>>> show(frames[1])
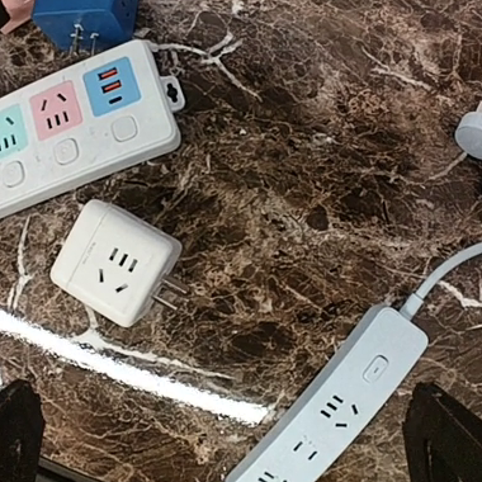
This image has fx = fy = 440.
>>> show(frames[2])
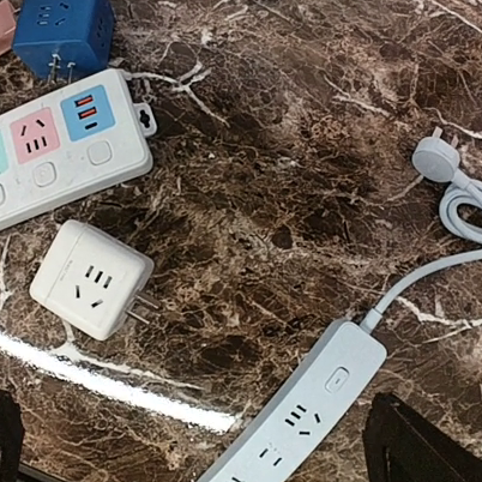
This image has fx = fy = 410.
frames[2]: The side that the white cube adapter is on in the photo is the left.
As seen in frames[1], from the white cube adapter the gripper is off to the right.
